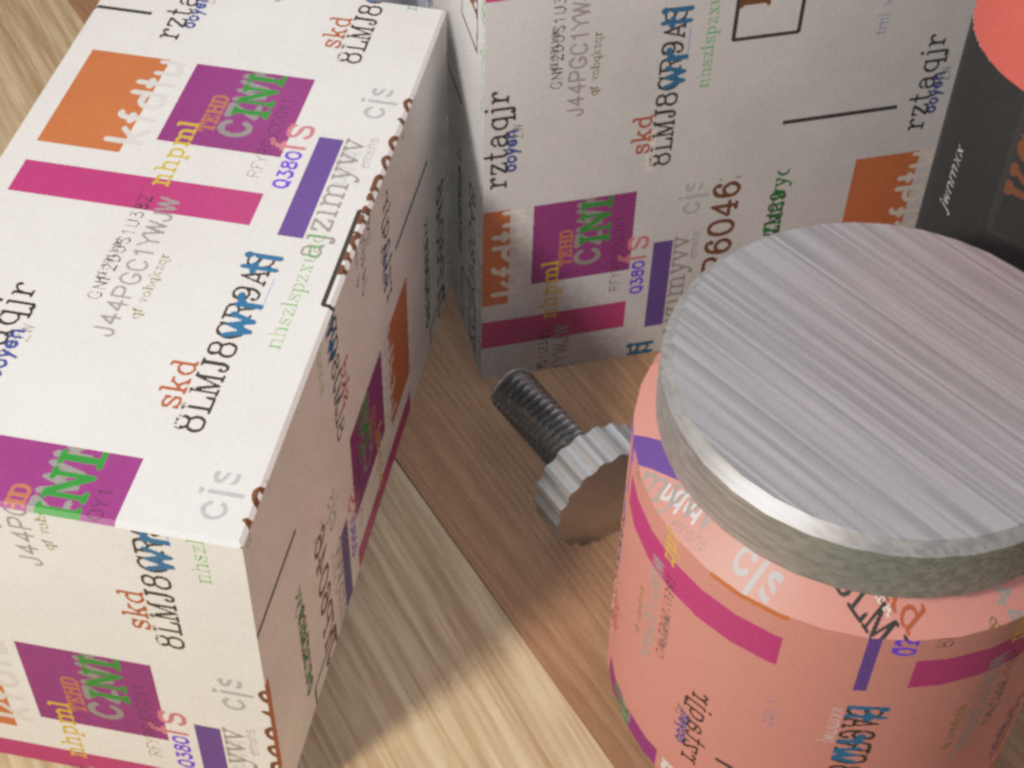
proximity winner the jar at column 828, row 510 vs the spot at pixel column 534, row 88	The jar at column 828, row 510.
greater camera distance (the bolt at column 571, row 459, the spot at pixel column 939, row 750)	The bolt at column 571, row 459.
camera-to-spot at pixel column 394, row 128 distance	13 in.
farther of the spot at pixel column 687, row 133 and the spot at pixel column 197, row 701	The spot at pixel column 687, row 133.
measured depth of the spot at pixel column 98, row 329	12 in.
the bolt at column 571, row 459 → the jar at column 828, row 510 length	4 in.
depth reading for the spot at pixel column 730, row 118	14 in.
the spot at pixel column 394, row 128 / the spot at pixel column 939, row 750 distance	6 in.
